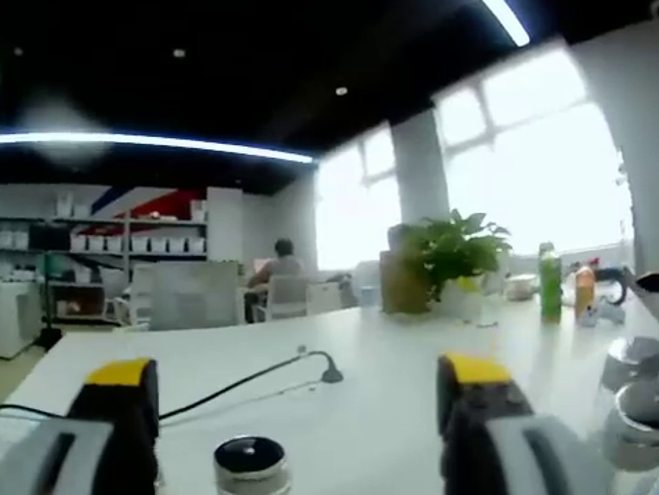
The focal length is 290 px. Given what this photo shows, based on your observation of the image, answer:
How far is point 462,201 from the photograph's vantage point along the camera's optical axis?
261.7 cm

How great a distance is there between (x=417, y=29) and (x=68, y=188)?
18.474ft

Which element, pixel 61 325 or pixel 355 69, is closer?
pixel 355 69

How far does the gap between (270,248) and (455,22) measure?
189.08 inches

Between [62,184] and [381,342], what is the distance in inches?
219.93

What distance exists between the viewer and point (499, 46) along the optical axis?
1944 millimetres

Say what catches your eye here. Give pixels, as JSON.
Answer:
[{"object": "black cable", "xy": [227, 390]}, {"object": "dark-capped seasoning bottle", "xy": [253, 494]}]

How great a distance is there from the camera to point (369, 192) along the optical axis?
3724 millimetres

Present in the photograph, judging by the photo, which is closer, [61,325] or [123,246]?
[61,325]

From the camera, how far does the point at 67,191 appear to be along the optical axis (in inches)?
133.00

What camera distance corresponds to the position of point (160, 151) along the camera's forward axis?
386.3 centimetres

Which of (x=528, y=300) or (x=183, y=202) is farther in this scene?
(x=183, y=202)

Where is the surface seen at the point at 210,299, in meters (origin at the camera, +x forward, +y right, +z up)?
(1.318, -0.578, -0.260)

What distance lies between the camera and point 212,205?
4968mm

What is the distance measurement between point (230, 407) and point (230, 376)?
12.8 cm

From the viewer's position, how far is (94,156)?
135.66 inches

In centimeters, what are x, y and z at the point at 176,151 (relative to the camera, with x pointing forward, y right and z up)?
(399.5, -245.2, 154.5)

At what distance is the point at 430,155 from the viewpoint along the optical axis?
2875 millimetres
